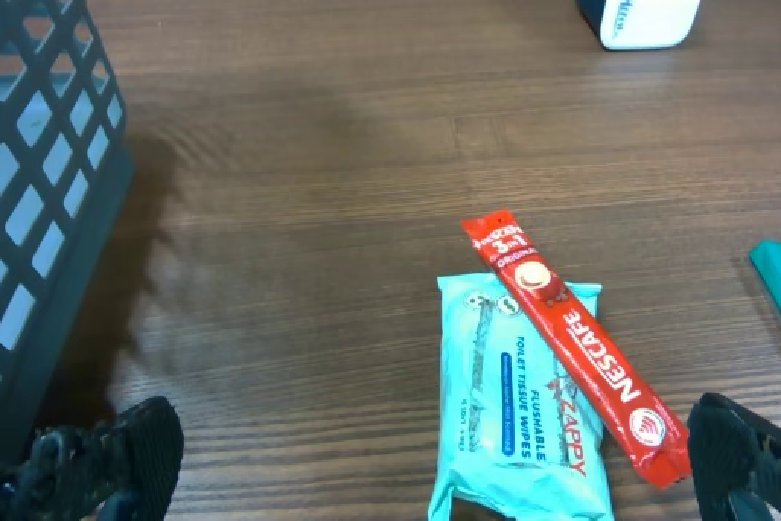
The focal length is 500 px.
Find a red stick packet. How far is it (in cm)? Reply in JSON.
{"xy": [650, 431], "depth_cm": 19.8}
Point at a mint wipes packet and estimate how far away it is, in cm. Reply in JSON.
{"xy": [521, 466], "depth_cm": 18.8}
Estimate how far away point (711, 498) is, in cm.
8.5
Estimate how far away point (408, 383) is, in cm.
24.5
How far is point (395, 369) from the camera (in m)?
0.25
